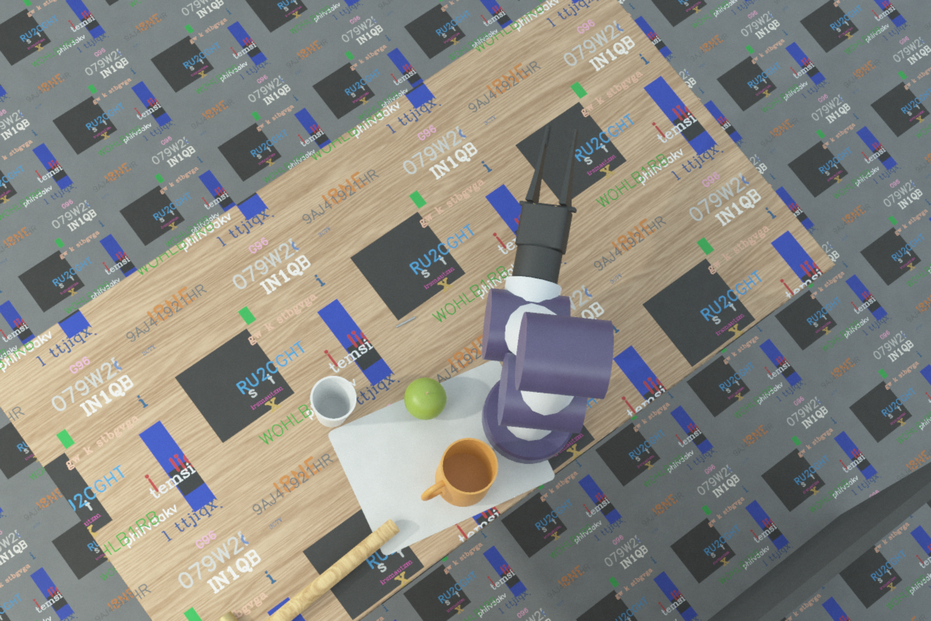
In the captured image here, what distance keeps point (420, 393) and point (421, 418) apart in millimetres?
41

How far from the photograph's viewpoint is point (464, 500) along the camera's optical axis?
8.787 ft

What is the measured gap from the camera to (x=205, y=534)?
2.675 metres

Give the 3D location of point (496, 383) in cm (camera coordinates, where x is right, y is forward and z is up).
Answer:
(4.8, 275.6, -11.3)

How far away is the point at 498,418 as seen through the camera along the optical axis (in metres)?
2.628

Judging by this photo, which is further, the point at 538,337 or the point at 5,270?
the point at 5,270

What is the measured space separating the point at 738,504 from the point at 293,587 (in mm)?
1189

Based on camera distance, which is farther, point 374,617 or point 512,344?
point 374,617

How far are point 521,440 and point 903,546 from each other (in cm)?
117.3

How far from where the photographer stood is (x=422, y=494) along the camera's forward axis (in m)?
2.656

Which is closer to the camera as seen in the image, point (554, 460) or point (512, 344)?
point (512, 344)

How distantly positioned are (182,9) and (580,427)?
5.209 ft

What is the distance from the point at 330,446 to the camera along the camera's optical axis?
8.970ft

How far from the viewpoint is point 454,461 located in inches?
107.97

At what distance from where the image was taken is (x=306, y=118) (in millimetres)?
3687

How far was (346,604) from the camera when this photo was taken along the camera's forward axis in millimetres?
2667

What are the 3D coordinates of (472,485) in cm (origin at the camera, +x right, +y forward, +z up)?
(1.1, 273.4, -26.9)
